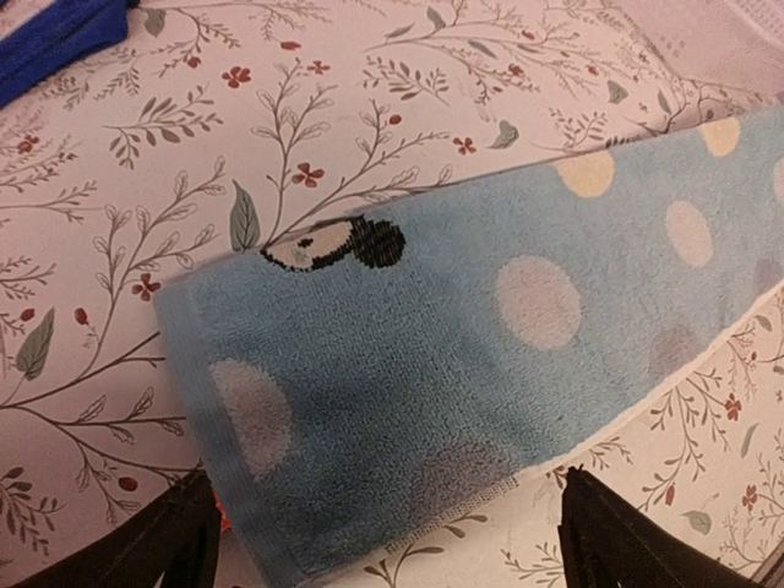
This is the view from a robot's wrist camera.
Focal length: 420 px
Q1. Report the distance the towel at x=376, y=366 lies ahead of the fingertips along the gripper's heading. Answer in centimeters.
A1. 6.3

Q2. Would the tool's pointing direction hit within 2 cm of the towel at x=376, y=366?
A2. Yes

